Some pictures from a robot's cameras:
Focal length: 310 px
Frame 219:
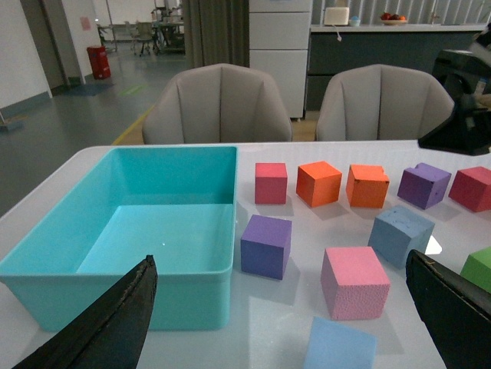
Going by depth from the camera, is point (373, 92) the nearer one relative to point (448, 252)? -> no
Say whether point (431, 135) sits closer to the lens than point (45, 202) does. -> yes
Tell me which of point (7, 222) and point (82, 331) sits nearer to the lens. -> point (82, 331)
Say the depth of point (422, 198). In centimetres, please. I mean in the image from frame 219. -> 55 cm
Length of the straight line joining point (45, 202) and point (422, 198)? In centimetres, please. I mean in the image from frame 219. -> 72 cm
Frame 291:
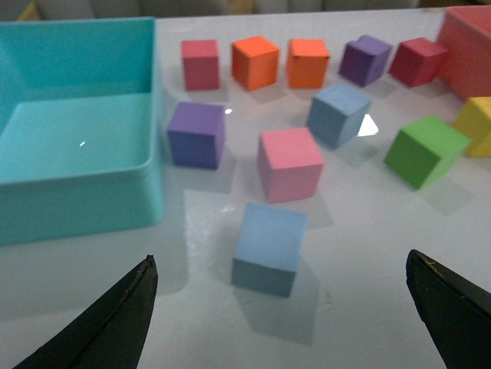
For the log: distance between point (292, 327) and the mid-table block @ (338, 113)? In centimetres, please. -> 26 cm
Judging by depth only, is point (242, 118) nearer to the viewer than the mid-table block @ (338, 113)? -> no
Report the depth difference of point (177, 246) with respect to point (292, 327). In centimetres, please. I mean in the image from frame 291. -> 5 cm
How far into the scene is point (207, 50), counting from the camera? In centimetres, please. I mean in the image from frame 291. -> 49 cm
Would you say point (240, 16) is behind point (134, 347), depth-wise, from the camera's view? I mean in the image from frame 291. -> yes
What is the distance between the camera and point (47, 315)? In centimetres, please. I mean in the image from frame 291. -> 28 cm
